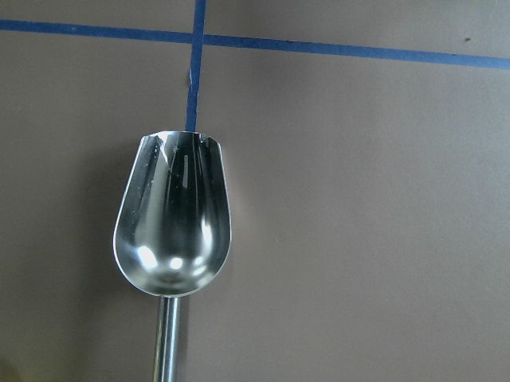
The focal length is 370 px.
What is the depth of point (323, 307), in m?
0.357
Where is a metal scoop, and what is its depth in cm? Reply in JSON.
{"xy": [172, 227], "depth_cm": 32.6}
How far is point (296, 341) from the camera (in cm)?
35.6
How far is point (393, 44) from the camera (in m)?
0.359
